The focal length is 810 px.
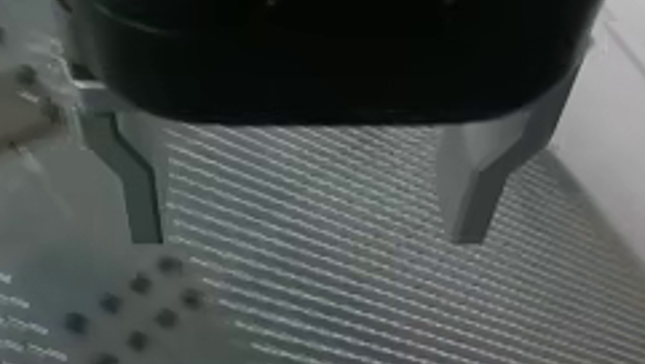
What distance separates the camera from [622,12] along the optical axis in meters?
1.518

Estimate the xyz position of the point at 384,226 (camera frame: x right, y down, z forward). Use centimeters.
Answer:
(5.7, 4.1, 76.9)

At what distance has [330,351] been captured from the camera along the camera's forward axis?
0.631 meters

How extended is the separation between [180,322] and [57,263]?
0.094 metres

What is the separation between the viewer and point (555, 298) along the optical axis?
0.912 m

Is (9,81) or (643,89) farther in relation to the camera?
(643,89)

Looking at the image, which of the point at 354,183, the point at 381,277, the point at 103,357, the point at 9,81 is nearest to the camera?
the point at 103,357

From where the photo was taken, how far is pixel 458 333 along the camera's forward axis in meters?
0.758

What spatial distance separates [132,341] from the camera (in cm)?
51.1

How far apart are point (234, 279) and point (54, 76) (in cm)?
20.1

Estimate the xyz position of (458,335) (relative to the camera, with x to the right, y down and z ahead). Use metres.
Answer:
(0.124, 0.141, 0.756)

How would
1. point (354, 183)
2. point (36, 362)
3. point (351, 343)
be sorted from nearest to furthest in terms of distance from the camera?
point (36, 362) < point (351, 343) < point (354, 183)

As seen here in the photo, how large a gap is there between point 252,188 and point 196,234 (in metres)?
0.087

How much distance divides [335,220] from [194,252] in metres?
0.172

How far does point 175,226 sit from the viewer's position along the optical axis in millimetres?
588

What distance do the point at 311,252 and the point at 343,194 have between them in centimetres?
9.4

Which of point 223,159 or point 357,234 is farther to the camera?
point 357,234

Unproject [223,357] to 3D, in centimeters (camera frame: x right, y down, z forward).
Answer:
(-6.8, 12.1, 55.5)

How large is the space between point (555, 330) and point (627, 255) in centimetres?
27.2

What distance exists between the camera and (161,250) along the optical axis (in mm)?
567

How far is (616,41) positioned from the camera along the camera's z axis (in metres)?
1.461

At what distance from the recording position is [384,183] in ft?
2.649

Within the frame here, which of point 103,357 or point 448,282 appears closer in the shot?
point 103,357
